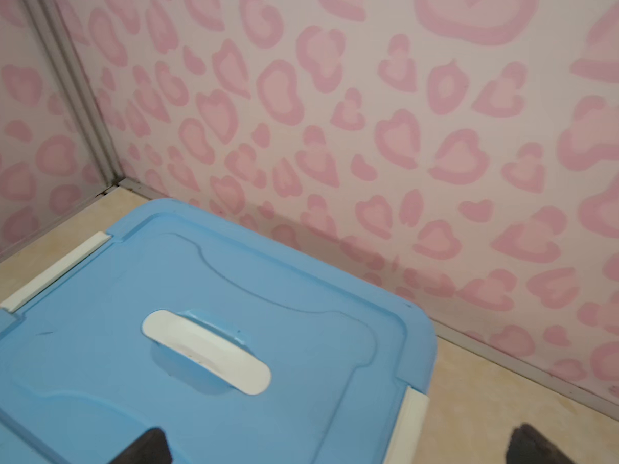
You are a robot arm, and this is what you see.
* **fingertip approach offset of the white handle seen at column 174, row 331 (m):** 0.156
* **the blue lid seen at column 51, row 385 L-R distance from jaws (m; positive means right):** -0.198
* **the blue lid approach depth from fingertips (m):** 0.116
* **the white handle seen at column 174, row 331 left-right relation to gripper:** left
